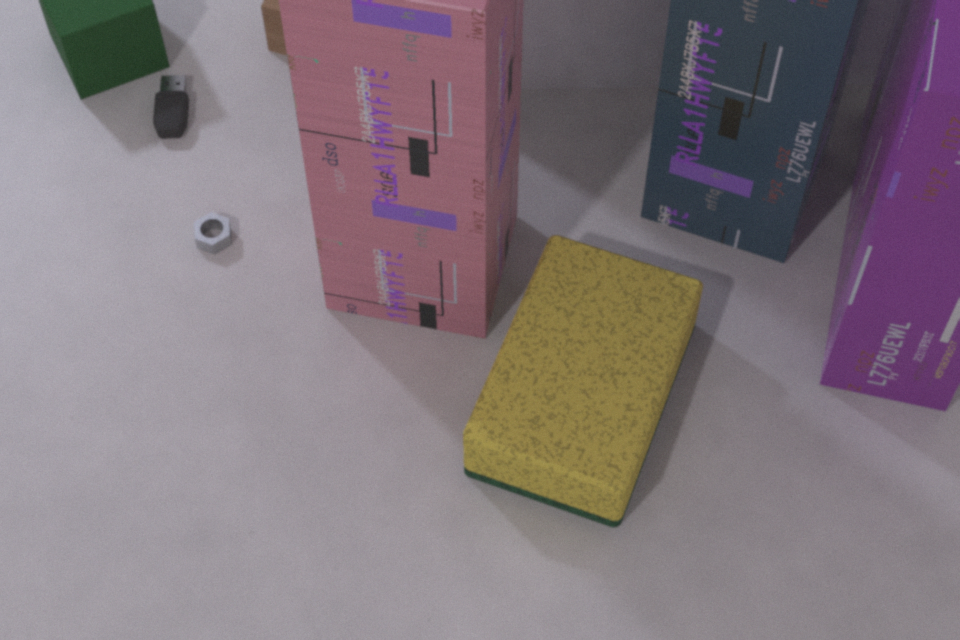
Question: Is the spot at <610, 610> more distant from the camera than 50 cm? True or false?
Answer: true

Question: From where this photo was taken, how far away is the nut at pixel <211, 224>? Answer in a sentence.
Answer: The camera is separated from the nut at pixel <211, 224> by 77.0 cm.

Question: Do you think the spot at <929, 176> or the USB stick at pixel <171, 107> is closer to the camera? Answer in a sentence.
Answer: From the camera's viewpoint, the closer of the spot at <929, 176> and the USB stick at pixel <171, 107> is the spot at <929, 176>.

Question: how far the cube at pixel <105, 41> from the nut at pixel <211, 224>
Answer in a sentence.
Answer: The direct distance between the cube at pixel <105, 41> and the nut at pixel <211, 224> works out to 10.5 cm.

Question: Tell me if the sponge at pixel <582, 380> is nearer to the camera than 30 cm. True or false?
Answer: false

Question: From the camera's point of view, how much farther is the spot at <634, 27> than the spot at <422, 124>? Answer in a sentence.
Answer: In this image, the spot at <634, 27> is behind the spot at <422, 124> by roughly 16.1 cm.

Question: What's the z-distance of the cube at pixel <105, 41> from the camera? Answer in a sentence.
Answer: The camera sees the cube at pixel <105, 41> at a depth of 78.9 cm.

